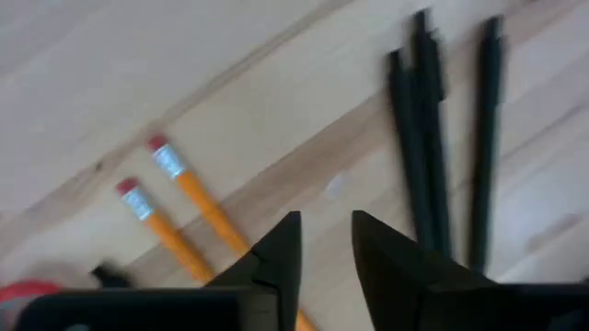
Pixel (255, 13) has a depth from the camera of 12.9 cm.
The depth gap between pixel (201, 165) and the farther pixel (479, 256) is 3.3 cm.
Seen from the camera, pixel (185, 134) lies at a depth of 13.7 cm.
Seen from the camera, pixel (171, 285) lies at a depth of 15.4 cm.
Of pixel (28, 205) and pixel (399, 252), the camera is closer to pixel (399, 252).
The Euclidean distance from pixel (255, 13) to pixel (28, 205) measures 13.4 cm.
